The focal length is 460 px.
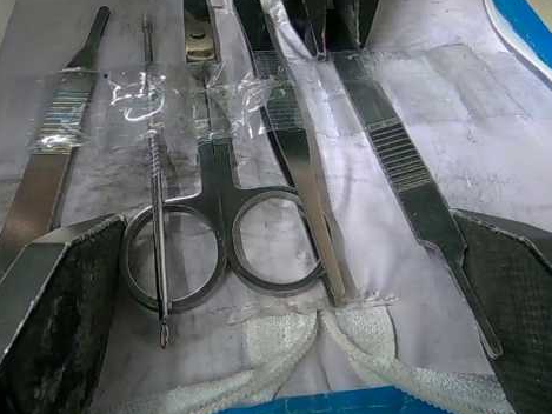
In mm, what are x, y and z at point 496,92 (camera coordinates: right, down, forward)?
(60, -32, 129)

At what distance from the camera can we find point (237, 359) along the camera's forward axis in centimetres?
8.1

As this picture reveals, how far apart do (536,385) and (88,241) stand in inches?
3.03

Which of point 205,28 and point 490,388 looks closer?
point 490,388

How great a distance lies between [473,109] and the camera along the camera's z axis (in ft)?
0.410

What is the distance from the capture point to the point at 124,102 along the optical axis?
122 mm

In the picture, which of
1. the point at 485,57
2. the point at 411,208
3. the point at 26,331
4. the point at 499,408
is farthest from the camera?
the point at 485,57

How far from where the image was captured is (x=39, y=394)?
0.192 feet

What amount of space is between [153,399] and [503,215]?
0.079 metres

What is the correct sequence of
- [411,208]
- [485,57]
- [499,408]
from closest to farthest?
[499,408] → [411,208] → [485,57]

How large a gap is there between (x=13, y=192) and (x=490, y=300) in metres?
0.102

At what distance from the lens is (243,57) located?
0.139 meters

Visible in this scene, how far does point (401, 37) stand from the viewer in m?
0.150

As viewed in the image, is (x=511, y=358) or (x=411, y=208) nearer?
(x=511, y=358)

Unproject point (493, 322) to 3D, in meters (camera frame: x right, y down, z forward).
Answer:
(0.039, 0.021, 0.085)

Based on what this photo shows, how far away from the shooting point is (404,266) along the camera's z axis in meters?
0.094

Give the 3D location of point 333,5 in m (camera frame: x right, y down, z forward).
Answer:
(0.018, -0.065, 0.149)

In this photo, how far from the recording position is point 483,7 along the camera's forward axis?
6.09 inches

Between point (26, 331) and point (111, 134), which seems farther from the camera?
point (111, 134)

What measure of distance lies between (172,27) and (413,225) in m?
0.101

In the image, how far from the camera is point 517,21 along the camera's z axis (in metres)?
0.157

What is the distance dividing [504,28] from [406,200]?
0.084m

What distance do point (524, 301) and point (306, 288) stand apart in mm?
37
